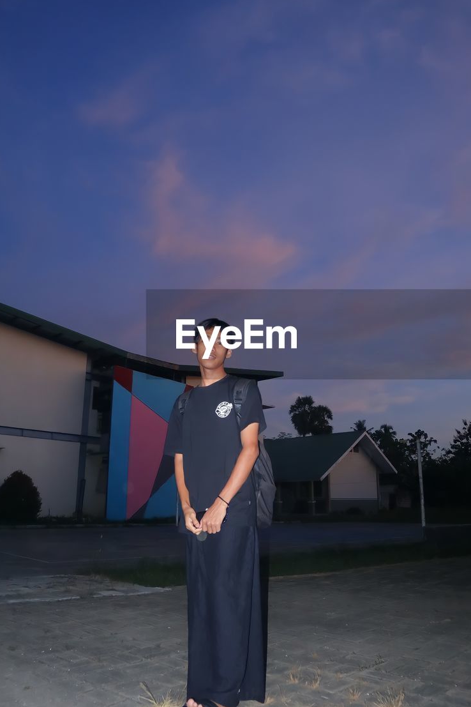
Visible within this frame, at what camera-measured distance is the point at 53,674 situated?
3500 millimetres

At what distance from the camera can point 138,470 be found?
2509 centimetres

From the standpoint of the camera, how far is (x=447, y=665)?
152 inches

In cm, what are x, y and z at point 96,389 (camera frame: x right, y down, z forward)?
(-691, 180, 2728)

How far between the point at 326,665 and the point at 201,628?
5.00ft

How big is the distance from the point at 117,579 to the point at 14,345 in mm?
18335

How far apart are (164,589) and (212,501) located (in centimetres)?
483

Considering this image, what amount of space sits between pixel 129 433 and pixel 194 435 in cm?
2275

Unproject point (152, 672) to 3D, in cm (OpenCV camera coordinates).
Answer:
(-53, 203, 358)

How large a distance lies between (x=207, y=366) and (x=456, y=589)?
20.3ft

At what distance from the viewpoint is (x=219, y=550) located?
2.73 metres

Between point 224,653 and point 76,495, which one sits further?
point 76,495

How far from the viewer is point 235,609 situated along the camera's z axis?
270 cm

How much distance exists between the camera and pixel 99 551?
12164 millimetres

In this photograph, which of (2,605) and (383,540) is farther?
(383,540)

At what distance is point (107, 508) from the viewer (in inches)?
936

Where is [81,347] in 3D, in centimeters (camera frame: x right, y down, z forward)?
(-743, -27, 2645)

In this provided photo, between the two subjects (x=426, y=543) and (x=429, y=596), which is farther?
(x=426, y=543)

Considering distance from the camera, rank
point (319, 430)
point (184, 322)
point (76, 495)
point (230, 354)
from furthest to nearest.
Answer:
point (319, 430) → point (76, 495) → point (184, 322) → point (230, 354)

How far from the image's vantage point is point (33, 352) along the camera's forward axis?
24.6 m

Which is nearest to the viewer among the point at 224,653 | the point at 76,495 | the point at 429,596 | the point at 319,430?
the point at 224,653

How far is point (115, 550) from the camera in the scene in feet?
41.4

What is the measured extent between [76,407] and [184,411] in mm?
24201
